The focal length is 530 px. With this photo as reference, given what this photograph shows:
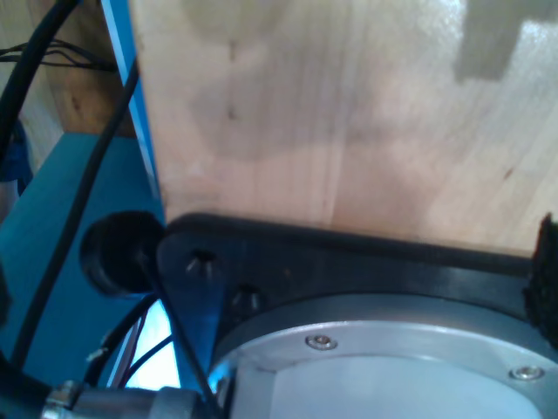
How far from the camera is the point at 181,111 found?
112mm

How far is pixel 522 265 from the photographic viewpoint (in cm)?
13.0

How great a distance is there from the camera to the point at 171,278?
147 mm

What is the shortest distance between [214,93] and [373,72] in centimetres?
3.2

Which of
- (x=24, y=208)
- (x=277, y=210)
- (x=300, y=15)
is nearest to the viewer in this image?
(x=300, y=15)

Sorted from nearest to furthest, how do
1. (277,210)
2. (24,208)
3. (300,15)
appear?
1. (300,15)
2. (277,210)
3. (24,208)

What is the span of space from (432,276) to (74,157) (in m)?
1.307

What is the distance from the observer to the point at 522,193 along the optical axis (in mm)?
116

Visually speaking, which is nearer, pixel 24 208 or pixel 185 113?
pixel 185 113

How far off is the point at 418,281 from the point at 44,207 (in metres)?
1.206

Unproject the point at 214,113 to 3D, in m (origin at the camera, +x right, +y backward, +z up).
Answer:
(-0.013, -0.112, 0.021)

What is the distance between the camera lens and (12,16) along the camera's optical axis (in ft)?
3.807

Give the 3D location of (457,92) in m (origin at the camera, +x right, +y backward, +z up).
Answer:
(0.034, -0.101, 0.023)

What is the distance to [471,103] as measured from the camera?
0.335ft

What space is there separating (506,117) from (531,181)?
0.018 meters

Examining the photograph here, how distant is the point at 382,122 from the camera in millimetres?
108

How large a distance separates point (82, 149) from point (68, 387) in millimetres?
1268

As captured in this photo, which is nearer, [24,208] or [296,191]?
[296,191]

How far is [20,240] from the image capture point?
1.137 metres

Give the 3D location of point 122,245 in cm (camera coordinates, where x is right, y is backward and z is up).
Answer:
(-4.3, -14.7, -0.9)

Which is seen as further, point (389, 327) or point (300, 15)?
point (389, 327)

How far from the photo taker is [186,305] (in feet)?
0.510
